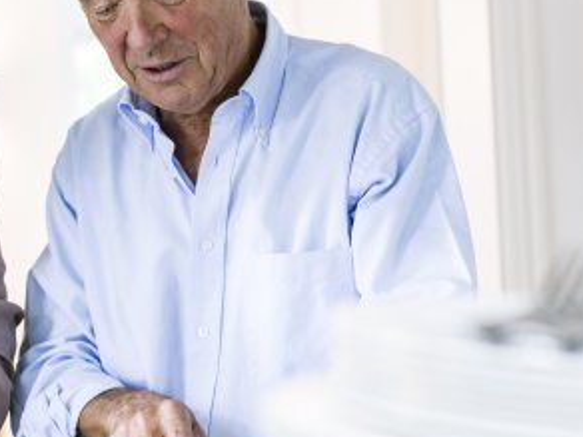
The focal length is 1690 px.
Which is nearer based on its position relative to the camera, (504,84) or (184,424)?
(184,424)

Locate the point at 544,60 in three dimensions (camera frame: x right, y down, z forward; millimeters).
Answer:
(598, -375, 4043)

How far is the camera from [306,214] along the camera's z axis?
209 centimetres

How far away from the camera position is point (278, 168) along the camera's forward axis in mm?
2105

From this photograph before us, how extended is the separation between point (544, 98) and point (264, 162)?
204 cm

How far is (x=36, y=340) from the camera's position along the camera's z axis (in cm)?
220

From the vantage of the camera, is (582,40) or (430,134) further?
(582,40)

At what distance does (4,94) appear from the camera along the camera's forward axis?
321 inches

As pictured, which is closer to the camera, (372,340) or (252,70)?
(372,340)

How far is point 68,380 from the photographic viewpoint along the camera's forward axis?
80.3 inches

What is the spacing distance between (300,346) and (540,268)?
2116mm

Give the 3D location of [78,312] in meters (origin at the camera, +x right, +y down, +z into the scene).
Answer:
(-0.27, 0.12, 2.17)

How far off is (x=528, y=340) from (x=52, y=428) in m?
1.37

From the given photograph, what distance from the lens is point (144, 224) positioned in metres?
2.14

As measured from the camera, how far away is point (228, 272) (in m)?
2.09

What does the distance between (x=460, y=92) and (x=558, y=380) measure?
11.9 ft

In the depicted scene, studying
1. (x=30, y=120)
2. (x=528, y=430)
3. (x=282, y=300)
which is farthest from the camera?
(x=30, y=120)

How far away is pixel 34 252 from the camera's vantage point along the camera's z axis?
26.7ft

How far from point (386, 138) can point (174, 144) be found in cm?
29

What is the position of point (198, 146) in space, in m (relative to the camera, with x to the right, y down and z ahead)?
(-0.12, -0.09, 2.19)

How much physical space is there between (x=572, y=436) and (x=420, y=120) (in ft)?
4.67

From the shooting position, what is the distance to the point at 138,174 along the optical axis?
7.12ft

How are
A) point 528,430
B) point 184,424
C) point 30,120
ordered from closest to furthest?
point 528,430, point 184,424, point 30,120
